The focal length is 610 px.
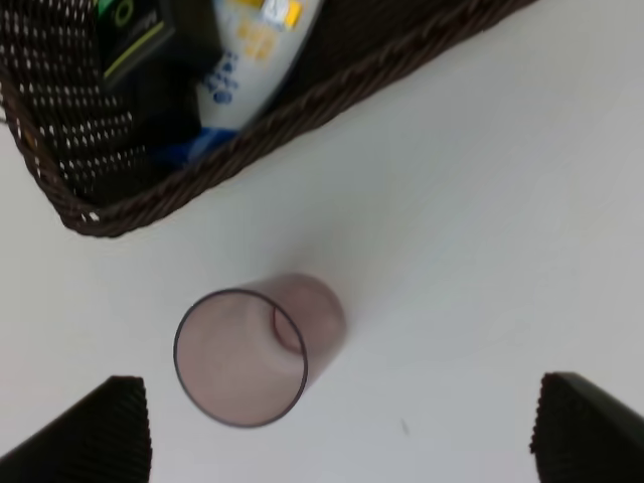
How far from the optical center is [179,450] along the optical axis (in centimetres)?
42.6

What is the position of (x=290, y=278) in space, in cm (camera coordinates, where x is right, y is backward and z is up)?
(-2.0, -37.7, -2.4)

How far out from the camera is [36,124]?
32.6 centimetres

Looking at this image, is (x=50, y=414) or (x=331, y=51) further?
(x=50, y=414)

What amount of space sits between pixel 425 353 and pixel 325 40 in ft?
0.646

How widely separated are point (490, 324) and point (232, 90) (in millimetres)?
199

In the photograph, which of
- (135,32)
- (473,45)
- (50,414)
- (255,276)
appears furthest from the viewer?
(50,414)

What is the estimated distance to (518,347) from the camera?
356 mm

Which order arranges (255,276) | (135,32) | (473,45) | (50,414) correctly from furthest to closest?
(50,414) → (255,276) → (473,45) → (135,32)

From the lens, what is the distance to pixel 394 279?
1.220 feet

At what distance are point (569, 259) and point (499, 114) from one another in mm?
90

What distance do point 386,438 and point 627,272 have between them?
17.1 centimetres

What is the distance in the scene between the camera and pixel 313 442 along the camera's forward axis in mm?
397

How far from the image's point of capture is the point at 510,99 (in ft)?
1.132

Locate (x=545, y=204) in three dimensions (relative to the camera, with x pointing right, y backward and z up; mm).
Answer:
(125, -344, 19)

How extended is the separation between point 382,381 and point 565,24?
0.755 ft

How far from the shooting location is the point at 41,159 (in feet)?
1.047

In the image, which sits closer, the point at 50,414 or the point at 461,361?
the point at 461,361

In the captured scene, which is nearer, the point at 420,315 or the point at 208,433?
the point at 420,315

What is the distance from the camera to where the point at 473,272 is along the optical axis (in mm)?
359

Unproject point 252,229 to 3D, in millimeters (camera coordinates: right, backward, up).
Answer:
(-46, -395, 6)

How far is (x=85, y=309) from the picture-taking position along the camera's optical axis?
438mm

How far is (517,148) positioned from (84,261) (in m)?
0.299
